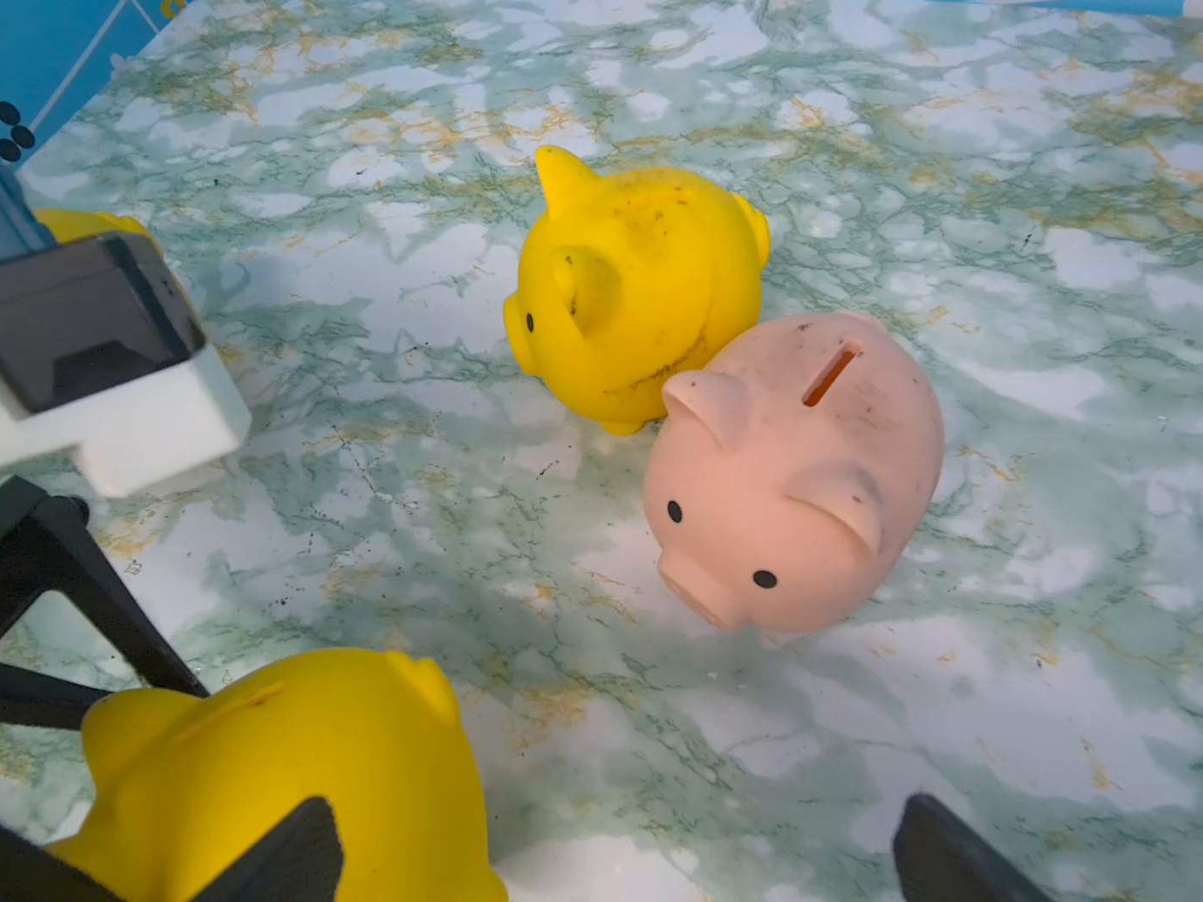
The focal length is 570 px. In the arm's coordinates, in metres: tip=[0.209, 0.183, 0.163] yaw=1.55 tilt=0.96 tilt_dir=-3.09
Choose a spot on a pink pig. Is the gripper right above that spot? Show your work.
Pink pig: pixel (795, 457)
Going straight down, the gripper lands at: (645, 829)
Offset right in the image ≈ 0.054 m
Offset up in the image ≈ 0.094 m
Image right, in the arm's axes = (cos(yaw), sin(yaw)) = (cos(1.55), sin(1.55)) = (0.021, 1.000)
Image up, in the arm's axes = (-sin(yaw), cos(yaw)) = (-1.000, 0.021)
Move = offset right × image right + offset up × image up = 0.054 × (0.021, 1.000) + 0.094 × (-1.000, 0.021) = (-0.093, 0.056) m
Target = tip + move = (0.209, 0.183) + (-0.093, 0.056) = (0.116, 0.239) m
Length of the move = √((-0.093)² + 0.056²) = 0.109 m
Lined up (within 0.02 m)? 0.109 ≥ 0.02, so no
